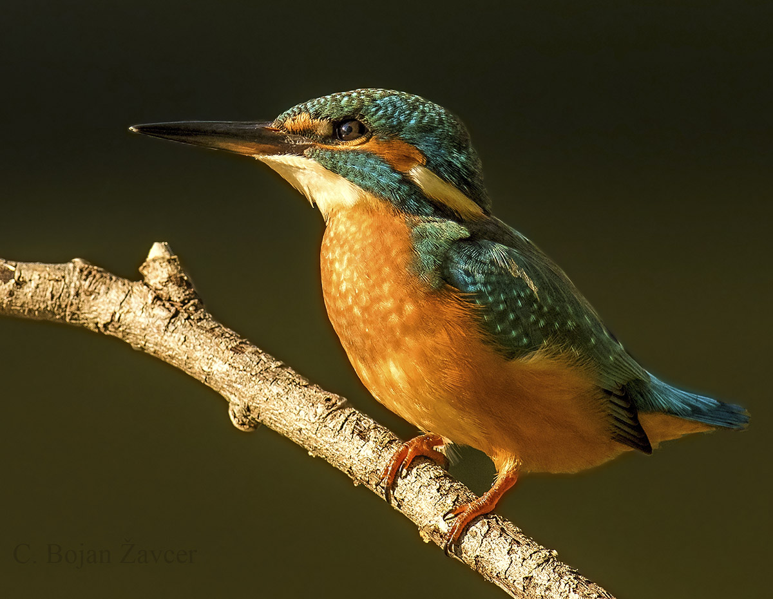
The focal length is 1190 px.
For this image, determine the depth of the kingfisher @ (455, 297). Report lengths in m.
The camera is separated from the kingfisher @ (455, 297) by 0.26 metres.

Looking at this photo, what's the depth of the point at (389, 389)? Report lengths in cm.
The estimated depth of the point at (389, 389) from the camera is 27 centimetres.

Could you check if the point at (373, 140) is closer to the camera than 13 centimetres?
No.

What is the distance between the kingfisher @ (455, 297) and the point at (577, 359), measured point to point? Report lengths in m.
Measured point to point, the kingfisher @ (455, 297) and the point at (577, 359) are 0.03 metres apart.

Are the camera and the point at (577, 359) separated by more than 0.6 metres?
No.

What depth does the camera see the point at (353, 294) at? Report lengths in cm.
The z-distance from the camera to the point at (353, 294) is 27 centimetres.

